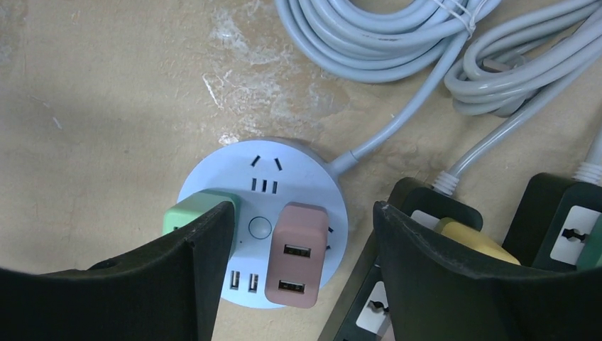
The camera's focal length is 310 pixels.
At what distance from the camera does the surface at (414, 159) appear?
20.6 centimetres
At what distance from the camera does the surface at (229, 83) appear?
20.5 centimetres
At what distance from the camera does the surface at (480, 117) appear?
20.0 centimetres
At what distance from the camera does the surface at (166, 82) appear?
20.7 centimetres
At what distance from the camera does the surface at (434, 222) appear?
18.0 centimetres
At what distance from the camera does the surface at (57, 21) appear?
20.5 centimetres
